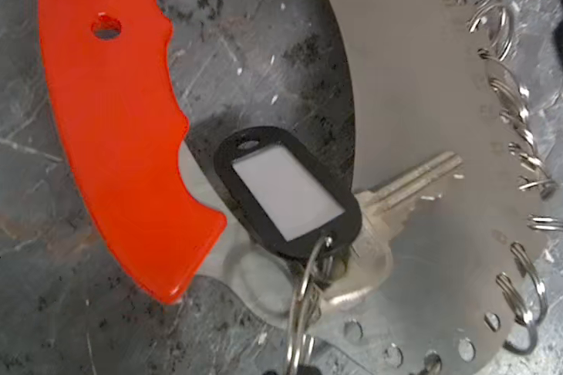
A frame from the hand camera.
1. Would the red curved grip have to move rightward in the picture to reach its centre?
yes
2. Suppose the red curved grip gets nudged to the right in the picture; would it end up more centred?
yes
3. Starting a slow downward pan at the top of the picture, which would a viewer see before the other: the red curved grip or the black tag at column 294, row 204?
the red curved grip
